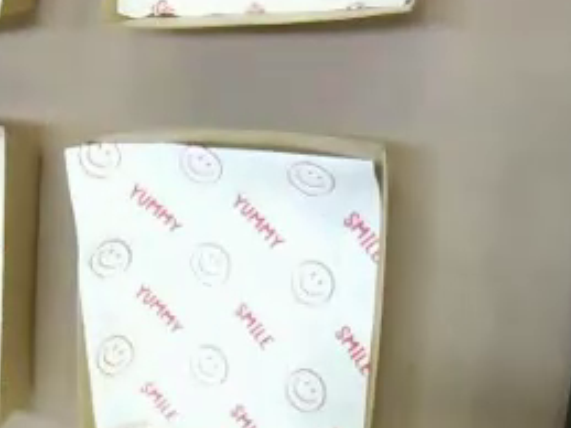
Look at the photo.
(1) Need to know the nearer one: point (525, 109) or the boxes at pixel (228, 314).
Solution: point (525, 109)
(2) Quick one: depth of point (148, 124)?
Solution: 34.3 centimetres
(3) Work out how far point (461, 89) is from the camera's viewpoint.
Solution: 28.4 centimetres
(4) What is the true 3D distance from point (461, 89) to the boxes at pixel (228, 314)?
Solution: 13.2 centimetres
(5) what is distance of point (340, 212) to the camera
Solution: 30.5 centimetres
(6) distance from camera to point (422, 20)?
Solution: 29.0 centimetres
